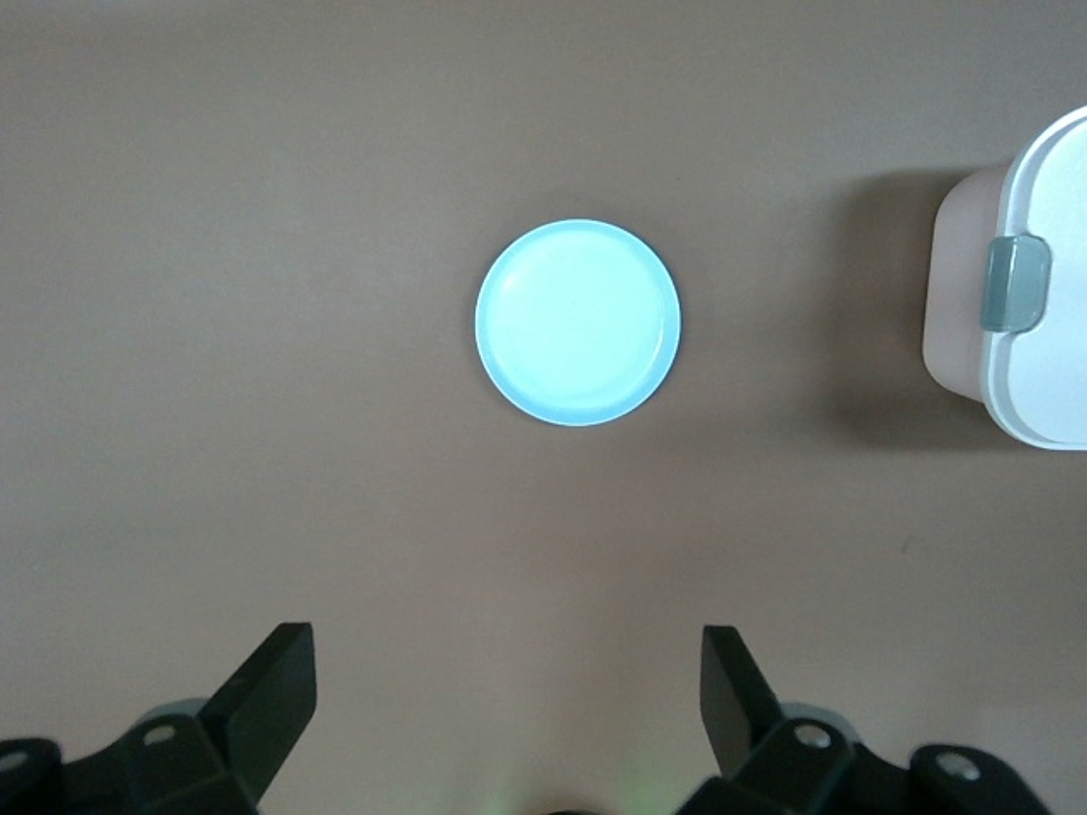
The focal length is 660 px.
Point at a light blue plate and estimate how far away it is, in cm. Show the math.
Pixel: (578, 320)
Opposite edges: (474, 323), (680, 323)
Span in pixels = 680 - 474 = 206 px
Physical span ≈ 18.7 cm
Depth = focal length · physical span / span in pixels = 660 · 18.7 / 206 = 59.9 cm
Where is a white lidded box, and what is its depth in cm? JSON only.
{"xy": [1035, 306], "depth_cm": 44.9}
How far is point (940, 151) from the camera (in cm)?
57.9
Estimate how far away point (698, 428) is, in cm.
63.2
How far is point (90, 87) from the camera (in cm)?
58.2
